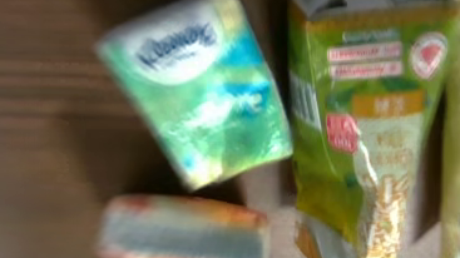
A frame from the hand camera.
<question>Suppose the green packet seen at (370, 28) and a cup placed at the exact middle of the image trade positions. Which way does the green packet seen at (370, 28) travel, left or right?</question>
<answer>left</answer>
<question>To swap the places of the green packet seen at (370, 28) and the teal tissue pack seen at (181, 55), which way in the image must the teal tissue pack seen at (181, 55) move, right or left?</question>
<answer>right</answer>
